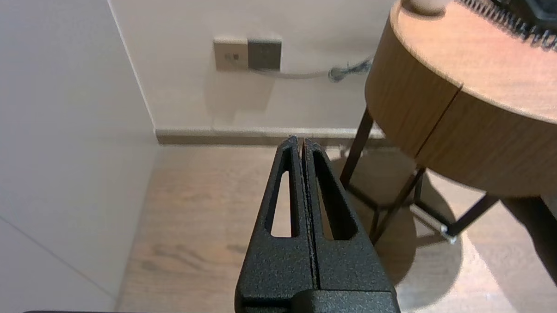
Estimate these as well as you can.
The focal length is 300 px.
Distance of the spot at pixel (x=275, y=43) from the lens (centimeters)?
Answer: 77.5 cm.
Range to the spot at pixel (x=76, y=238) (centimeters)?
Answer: 59.5 cm.
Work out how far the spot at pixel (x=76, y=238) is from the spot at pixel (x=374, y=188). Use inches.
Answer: 32.8 in.
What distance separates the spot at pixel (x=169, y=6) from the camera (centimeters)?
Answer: 69.2 cm.
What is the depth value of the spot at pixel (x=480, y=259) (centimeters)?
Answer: 86.9 cm.
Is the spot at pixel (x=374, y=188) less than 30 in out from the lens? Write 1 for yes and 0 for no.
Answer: 0
